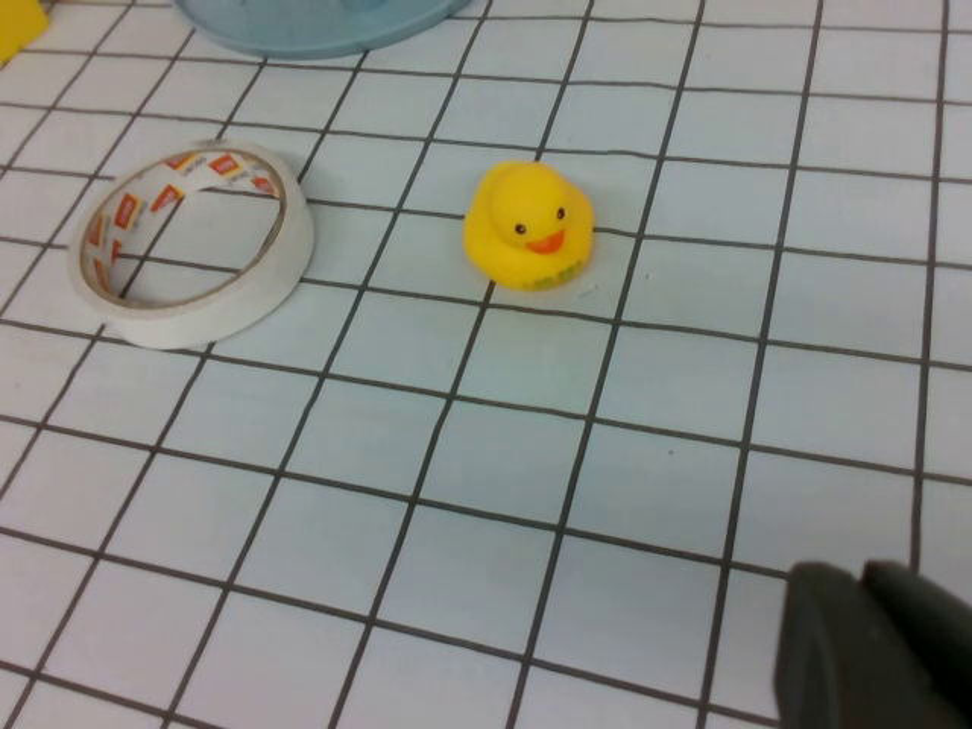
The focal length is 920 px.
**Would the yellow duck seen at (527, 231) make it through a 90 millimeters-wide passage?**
yes

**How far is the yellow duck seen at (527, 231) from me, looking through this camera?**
approx. 308 millimeters

